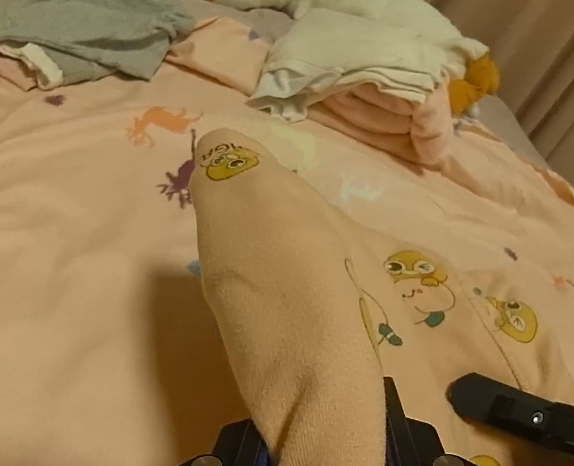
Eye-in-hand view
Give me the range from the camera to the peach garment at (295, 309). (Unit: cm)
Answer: It's about 9.7 centimetres away.
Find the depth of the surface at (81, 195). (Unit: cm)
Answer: 26.2 centimetres or so.
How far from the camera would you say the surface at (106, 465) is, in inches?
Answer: Roughly 5.6 inches from the viewpoint.
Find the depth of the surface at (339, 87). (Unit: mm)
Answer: It's 513 millimetres away.
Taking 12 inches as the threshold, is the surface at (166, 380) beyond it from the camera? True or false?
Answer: false
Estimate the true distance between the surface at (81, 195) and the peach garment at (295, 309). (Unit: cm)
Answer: Roughly 22.6 centimetres.
